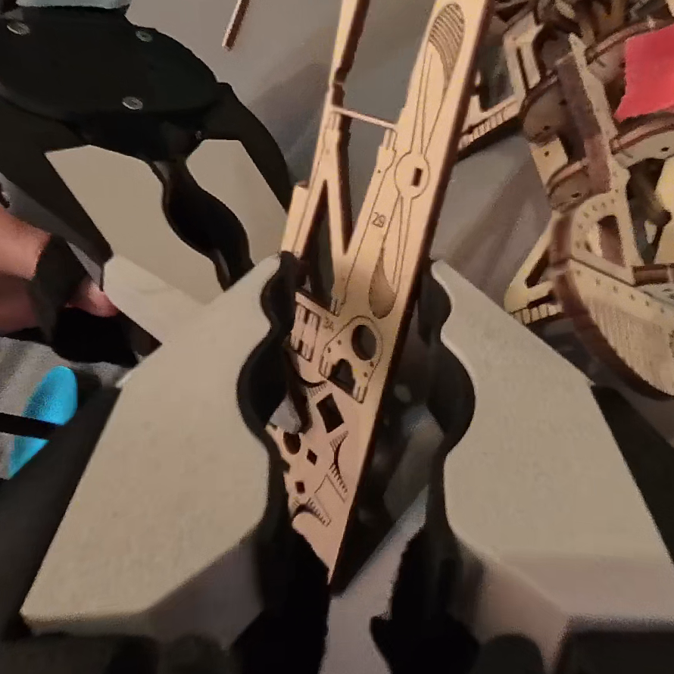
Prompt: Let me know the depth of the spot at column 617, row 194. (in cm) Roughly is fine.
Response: 10 centimetres

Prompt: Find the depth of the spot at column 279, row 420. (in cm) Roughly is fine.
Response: 16 centimetres

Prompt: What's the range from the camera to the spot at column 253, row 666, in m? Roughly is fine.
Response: 0.17 metres

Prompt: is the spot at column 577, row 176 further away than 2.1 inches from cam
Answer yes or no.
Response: yes

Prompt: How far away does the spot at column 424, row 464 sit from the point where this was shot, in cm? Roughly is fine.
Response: 16 centimetres

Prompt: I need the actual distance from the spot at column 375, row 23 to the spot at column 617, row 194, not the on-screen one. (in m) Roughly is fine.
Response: 0.16 metres

